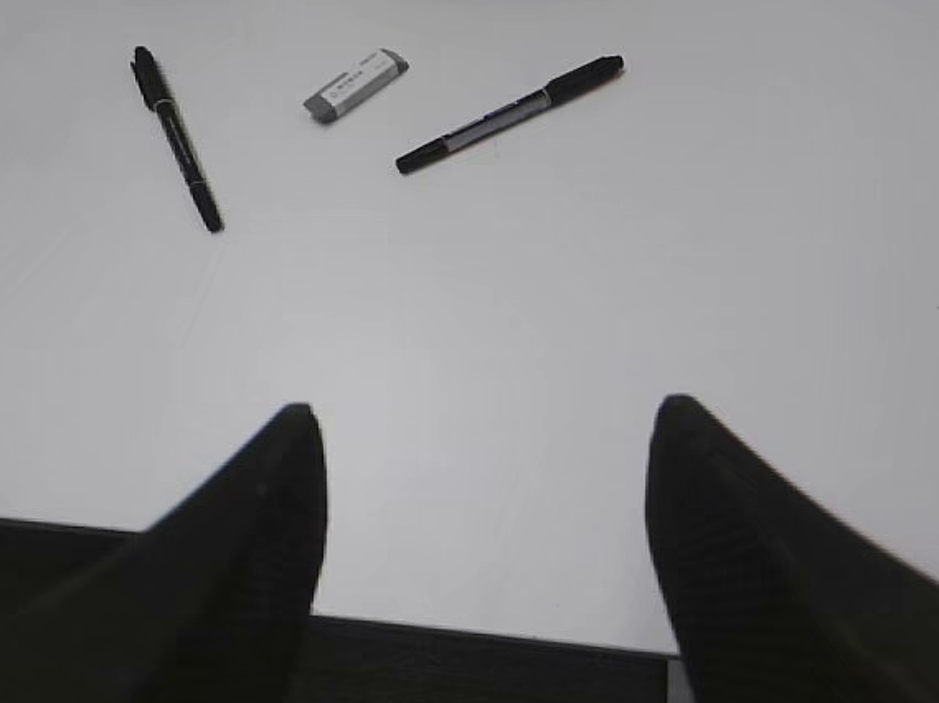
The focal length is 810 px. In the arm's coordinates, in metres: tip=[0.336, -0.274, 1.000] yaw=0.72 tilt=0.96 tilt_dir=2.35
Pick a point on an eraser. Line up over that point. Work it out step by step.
Eraser: at (355, 84)
Where the gripper would land: (529, 651)
Error right in the picture ≈ -0.084 m
Error up in the picture ≈ 0.285 m
Picture right, in the arm's axes = (cos(yaw), sin(yaw)) = (cos(0.72), sin(0.72)) = (0.752, 0.659)
Picture up, in the arm's axes = (-sin(yaw), cos(yaw)) = (-0.659, 0.752)
Move = error right × picture right + error up × picture up = -0.084 × (0.752, 0.659) + 0.285 × (-0.659, 0.752) = (-0.251, 0.159) m
New position = tip + move = (0.336, -0.274) + (-0.251, 0.159) = (0.085, -0.115) m
Distance to move = √((-0.251)² + 0.159²) = 0.297 m
Lined up already (within 0.02 m)? 0.297 ≥ 0.02, so no
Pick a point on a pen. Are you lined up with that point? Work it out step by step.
Pen: at (157, 99)
Where the gripper would land: (529, 651)
Error right in the picture ≈ -0.194 m
Error up in the picture ≈ 0.283 m
Picture right, in the arm's axes = (cos(yaw), sin(yaw)) = (cos(0.72), sin(0.72)) = (0.752, 0.659)
Picture up, in the arm's axes = (-sin(yaw), cos(yaw)) = (-0.659, 0.752)
Move = error right × picture right + error up × picture up = -0.194 × (0.752, 0.659) + 0.283 × (-0.659, 0.752) = (-0.332, 0.085) m
New position = tip + move = (0.336, -0.274) + (-0.332, 0.085) = (0.004, -0.189) m
Distance to move = √((-0.332)² + 0.085²) = 0.343 m
Lined up (within 0.02 m)? 0.343 ≥ 0.02, so no
